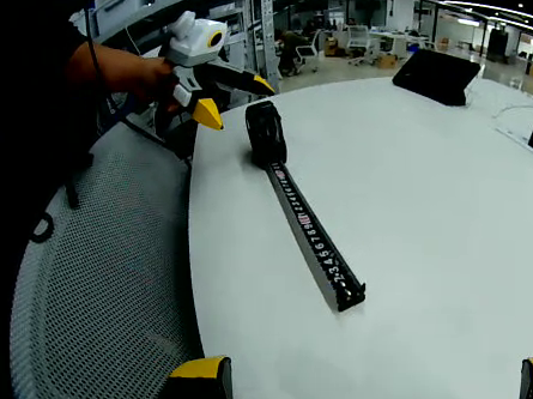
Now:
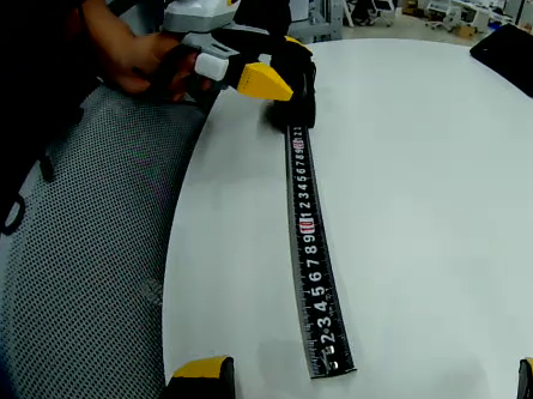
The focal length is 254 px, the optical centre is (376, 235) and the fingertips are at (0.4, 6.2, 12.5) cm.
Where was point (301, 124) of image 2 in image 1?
[276, 160]
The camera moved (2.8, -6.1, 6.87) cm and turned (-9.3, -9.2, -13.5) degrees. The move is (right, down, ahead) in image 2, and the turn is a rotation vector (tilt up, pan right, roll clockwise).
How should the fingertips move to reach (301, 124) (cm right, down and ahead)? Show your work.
Same point in image 1: (276, 160)
Lens distortion: large, but it mostly cancels out here
With the camera's turn undone = (276, 160) rotated by (9.3, 9.2, 13.5) degrees = (340, 100)
Shift in x = 340 − 301 = 39 px
Pixels from centre = 340 − 376 = -36 px
Depth = (focal length × move right − pixels from centre × move ahead) / shift = (254 × 2.8 − (-36) × 6.87) / 39 = (711.2 − (-247.32)) / 39 = 958.52 / 39 = 24.6 cm
Right of the camera ≈ -8.0 cm
Down from the camera ≈ -11.9 cm
Offset = (right, down, depth) − fingertips = (-8.0, -11.9, 24.6) − (0.4, 6.2, 12.5) = (-8.4, -18.1, 12.1) cm
Between the fingers? no
